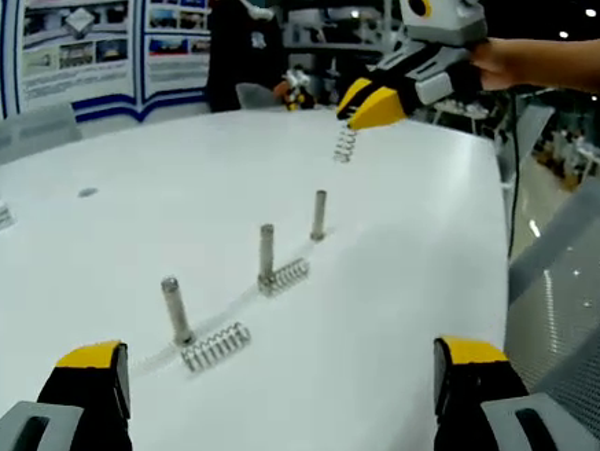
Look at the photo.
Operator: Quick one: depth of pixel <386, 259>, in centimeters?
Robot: 31.6
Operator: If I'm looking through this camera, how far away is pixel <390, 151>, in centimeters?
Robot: 76.4
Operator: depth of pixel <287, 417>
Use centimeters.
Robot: 15.4
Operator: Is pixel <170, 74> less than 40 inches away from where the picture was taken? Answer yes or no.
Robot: No.
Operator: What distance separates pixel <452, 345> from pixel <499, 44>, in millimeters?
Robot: 276
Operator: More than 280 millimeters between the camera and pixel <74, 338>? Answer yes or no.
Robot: No.
